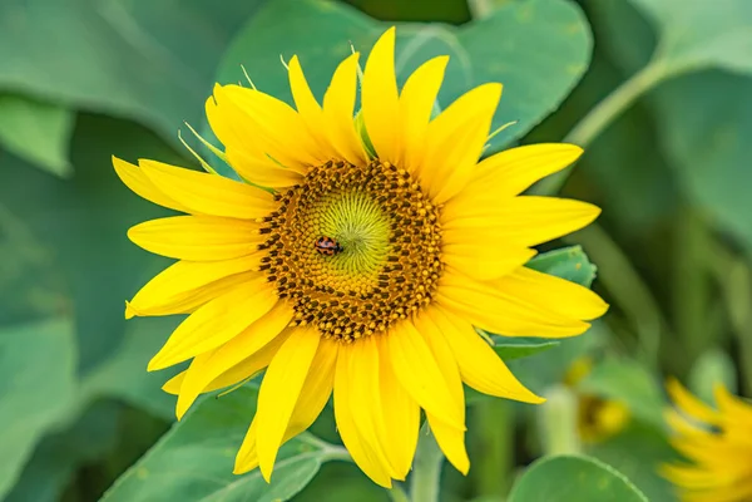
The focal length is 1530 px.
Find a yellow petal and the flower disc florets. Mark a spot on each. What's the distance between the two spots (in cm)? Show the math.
Yellow petal: pixel (454, 385), depth ≈ 36.9 cm
Flower disc florets: pixel (364, 252), depth ≈ 40.7 cm
Offset in the image plane ≈ 3.9 cm
Depth offset = 40.7 − 36.9 = 3.8 cm
Straight-line distance = √(offset in the image plane² + depth offset²) = √(3.9² + 3.8²) = 5.4 cm
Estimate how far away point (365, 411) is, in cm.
37.3
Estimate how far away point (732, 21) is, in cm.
56.0
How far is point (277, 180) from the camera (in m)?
0.39
